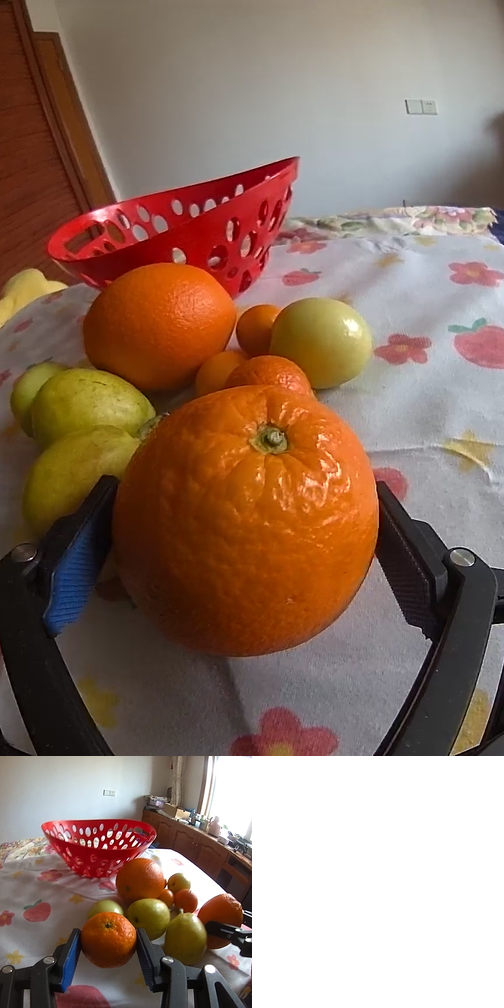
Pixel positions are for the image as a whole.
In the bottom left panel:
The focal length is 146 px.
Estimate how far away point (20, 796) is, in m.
1.305
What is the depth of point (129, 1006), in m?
0.123
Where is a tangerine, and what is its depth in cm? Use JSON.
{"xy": [108, 939], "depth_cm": 9.5}
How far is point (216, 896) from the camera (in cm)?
17.1
